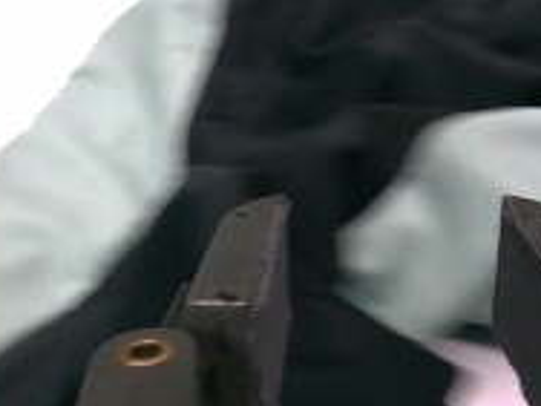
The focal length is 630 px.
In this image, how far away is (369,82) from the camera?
23.6cm

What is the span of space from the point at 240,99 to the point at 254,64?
0.066ft

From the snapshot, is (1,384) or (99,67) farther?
(99,67)

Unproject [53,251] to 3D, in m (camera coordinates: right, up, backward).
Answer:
(-0.076, -0.017, -0.230)

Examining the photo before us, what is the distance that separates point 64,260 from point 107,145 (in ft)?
0.17

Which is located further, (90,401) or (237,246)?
(237,246)

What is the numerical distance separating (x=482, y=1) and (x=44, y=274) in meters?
0.21

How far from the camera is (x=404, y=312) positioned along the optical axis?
0.595 feet

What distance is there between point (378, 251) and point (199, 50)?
0.14m

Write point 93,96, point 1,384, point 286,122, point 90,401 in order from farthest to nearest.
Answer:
point 93,96
point 286,122
point 1,384
point 90,401

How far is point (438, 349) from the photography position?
18.6cm

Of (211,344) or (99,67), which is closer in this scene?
(211,344)

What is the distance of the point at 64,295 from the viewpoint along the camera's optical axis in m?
0.22

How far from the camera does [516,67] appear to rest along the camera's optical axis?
0.765 ft

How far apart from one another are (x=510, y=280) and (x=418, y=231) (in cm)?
9.0

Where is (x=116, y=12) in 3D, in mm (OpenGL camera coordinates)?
(-72, 90, -306)

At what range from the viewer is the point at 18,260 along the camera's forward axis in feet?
0.75

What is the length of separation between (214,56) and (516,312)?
204 mm

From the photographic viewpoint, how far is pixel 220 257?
0.283 feet

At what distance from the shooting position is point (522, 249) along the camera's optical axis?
8.7cm

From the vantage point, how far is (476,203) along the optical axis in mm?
177

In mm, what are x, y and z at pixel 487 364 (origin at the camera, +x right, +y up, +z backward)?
(65, -48, -181)

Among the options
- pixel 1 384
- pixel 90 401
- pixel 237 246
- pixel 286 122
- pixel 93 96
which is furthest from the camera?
pixel 93 96
